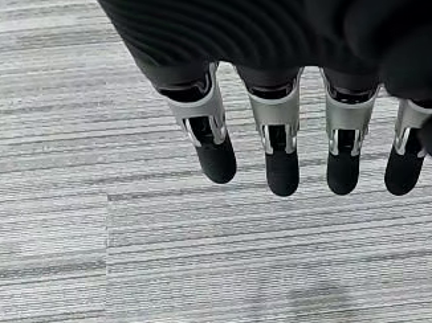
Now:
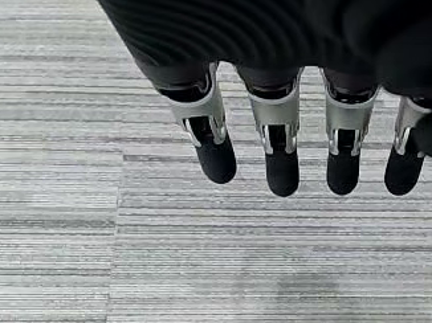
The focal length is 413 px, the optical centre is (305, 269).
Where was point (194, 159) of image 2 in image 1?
[177, 192]
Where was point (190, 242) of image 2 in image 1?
[181, 274]
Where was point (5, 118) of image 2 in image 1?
out of view
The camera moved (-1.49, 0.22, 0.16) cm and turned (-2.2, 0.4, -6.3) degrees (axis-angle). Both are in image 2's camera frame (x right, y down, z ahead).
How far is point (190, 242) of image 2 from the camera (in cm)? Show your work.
In image 1: (181, 274)
Lens distortion: small
With the camera's turn undone = (181, 274) rotated by (2.2, -0.4, 6.3) degrees = (179, 244)
Parallax in x = 179 − 190 = -11 px
Pixels from centre = 179 − 305 = -126 px
Depth = (focal length × move right − pixels from centre × move ahead) / parallax = (413 × (-1.49) − (-126) × 0.16) / (-11) = (-615.37 − (-20.16)) / (-11) = -595.21 / (-11) = 54.1 cm
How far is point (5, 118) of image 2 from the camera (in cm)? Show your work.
In image 1: out of view, so can't triangulate
Depth ≈ 57.0 cm
